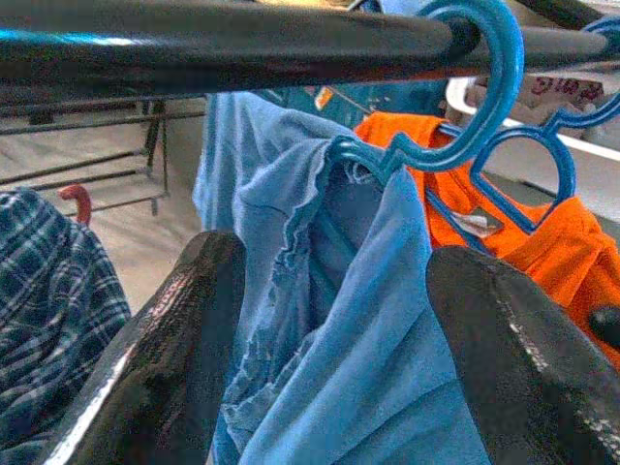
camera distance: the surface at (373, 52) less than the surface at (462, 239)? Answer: yes
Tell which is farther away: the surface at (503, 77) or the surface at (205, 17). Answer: surface at (503, 77)
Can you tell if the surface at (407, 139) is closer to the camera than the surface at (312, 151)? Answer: yes
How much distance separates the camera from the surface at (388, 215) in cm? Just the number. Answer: 15.9
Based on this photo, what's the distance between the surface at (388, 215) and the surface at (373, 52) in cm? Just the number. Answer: 7.2
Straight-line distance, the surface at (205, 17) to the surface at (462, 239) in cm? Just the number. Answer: 28.3
